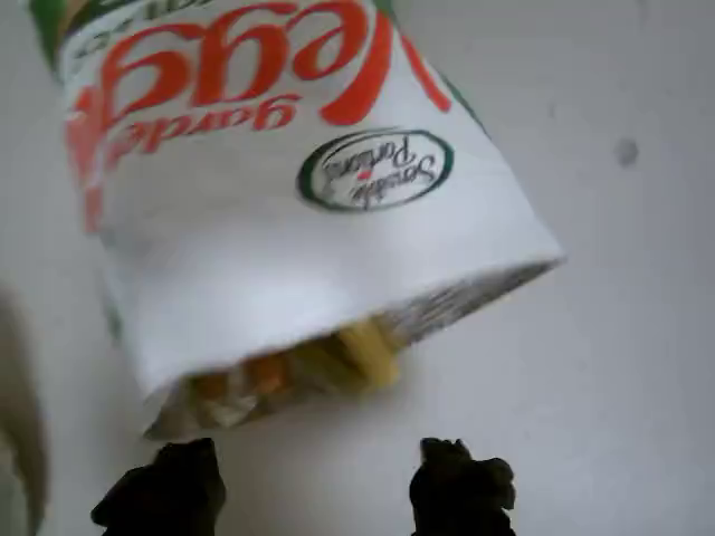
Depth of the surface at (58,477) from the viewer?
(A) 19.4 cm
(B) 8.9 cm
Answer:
(A) 19.4 cm
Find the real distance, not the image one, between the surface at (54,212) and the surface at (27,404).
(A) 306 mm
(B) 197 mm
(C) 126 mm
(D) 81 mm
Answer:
(D) 81 mm
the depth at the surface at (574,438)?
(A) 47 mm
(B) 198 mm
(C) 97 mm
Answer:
(B) 198 mm
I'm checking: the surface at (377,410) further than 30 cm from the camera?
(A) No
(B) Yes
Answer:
(A) No
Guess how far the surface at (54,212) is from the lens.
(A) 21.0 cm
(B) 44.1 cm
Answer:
(A) 21.0 cm
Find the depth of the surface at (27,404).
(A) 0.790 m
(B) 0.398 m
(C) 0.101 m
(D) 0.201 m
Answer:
(D) 0.201 m
